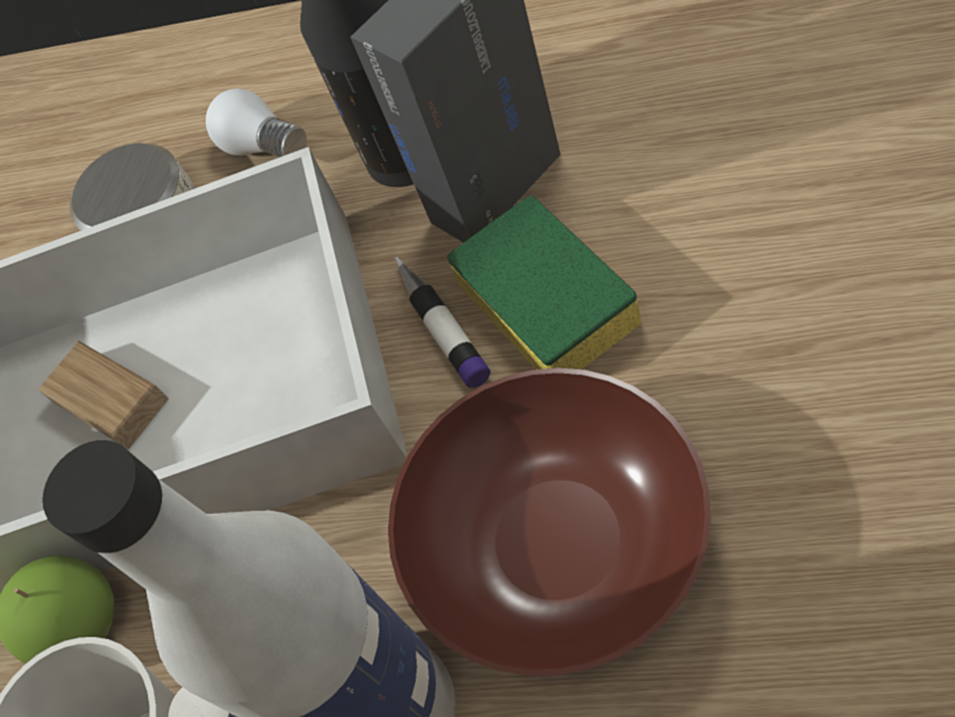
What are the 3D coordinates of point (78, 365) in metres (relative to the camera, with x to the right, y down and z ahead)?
(-0.263, 0.005, 0.704)

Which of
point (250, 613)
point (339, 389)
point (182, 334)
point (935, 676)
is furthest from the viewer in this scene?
point (182, 334)

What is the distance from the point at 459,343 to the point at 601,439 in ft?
0.363

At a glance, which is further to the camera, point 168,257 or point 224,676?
point 168,257

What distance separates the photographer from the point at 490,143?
66.4cm

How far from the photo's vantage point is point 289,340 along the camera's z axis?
70.3 cm

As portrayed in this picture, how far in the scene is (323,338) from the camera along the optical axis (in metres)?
0.697

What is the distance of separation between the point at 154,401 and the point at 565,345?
0.890ft

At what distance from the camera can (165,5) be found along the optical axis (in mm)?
1972

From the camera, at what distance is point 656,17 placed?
0.778m

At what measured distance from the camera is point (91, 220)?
754mm

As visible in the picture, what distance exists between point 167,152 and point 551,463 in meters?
0.376

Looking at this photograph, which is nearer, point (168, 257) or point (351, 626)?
point (351, 626)

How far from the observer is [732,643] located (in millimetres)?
547

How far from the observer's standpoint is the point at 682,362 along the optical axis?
24.92 inches

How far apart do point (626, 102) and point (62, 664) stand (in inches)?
19.74

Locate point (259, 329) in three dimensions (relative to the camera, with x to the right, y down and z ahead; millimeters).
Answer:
(-146, -20, 713)
